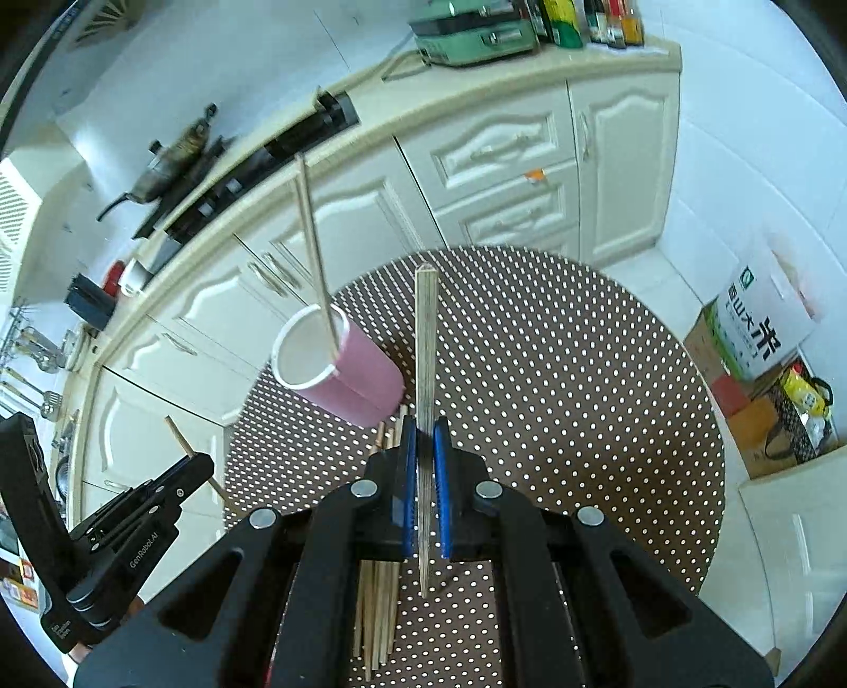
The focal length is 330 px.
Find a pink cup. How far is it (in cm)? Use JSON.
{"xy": [360, 385], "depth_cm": 26.1}
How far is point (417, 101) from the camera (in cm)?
51.0
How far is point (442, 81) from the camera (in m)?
0.539
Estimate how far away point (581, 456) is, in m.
0.233
